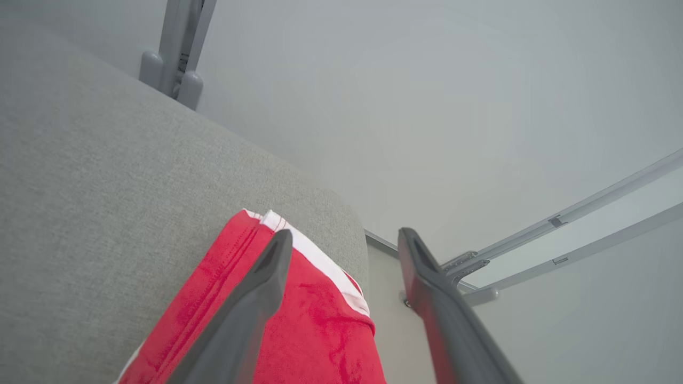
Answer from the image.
Q1. quick q: the point at column 198, row 70 farther from cam than the point at column 197, row 228?
A1. yes

Q2. what depth is the point at column 615, row 14 at
No need to be exact. Reply in plain English.
A2. The range from the camera to the point at column 615, row 14 is 16 inches.

Q3. What's the distance between the point at column 65, row 316 and the point at column 197, row 228? No need to be exact. Reply in plain English.
A3. Going straight from the point at column 65, row 316 to the point at column 197, row 228 covers 4 inches.

Q4. Which has the lower depth value, the point at column 65, row 316 or the point at column 494, row 146? Reply in plain English.
A4. When the point at column 65, row 316 and the point at column 494, row 146 are compared by distance to the camera, the closer is the point at column 65, row 316.

Q5. Find the depth of the point at column 604, row 29. No need to be exact. Reply in plain English.
A5. The point at column 604, row 29 appears at a camera distance of 17 inches.

Q6. What depth does the camera see the point at column 575, row 208 at? No need to be exact. Reply in plain English.
A6. The camera depth at the point at column 575, row 208 is 28 inches.

